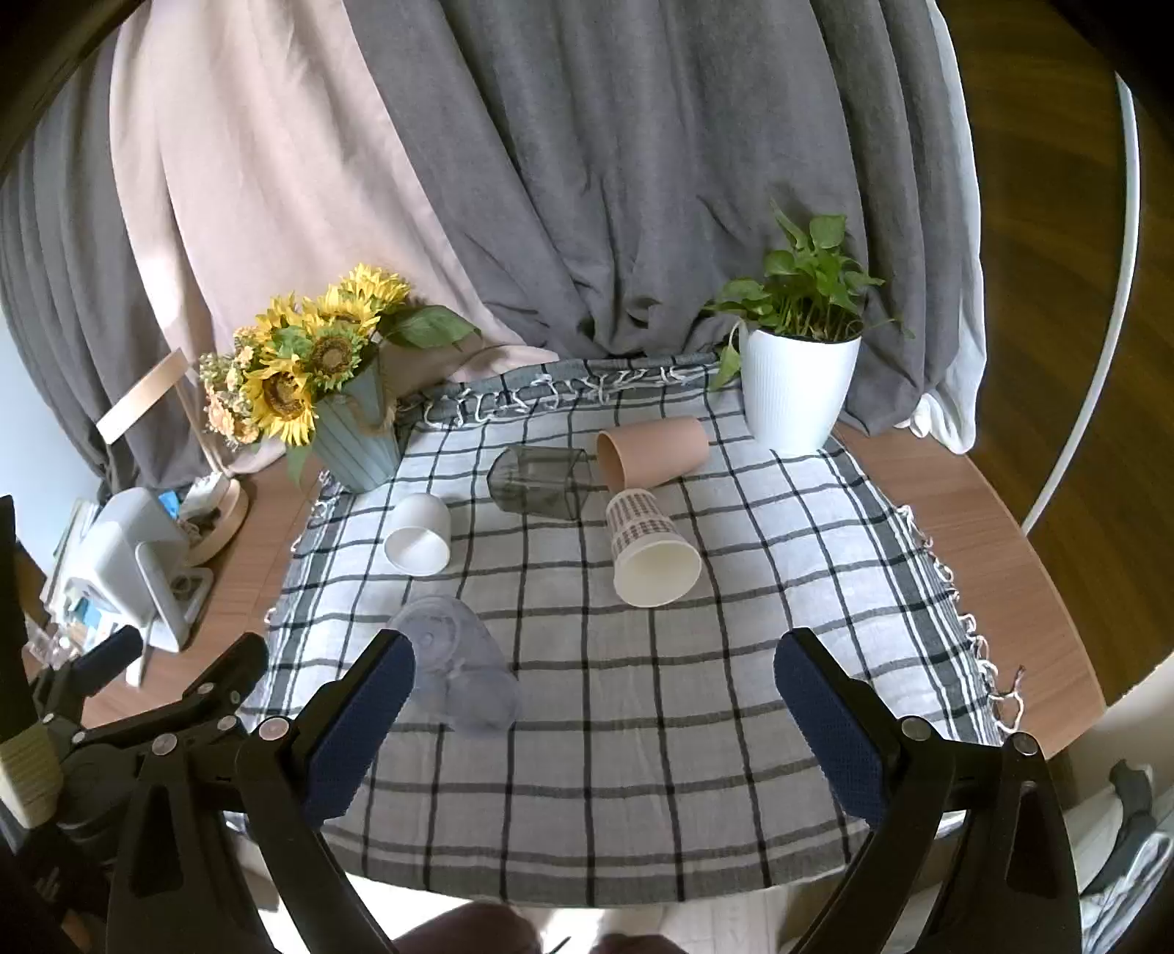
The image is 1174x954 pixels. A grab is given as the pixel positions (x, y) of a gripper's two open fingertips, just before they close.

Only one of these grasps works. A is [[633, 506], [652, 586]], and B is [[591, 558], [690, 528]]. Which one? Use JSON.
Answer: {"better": "B", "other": "slips"}

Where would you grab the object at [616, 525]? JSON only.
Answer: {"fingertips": [[599, 548], [682, 528]]}

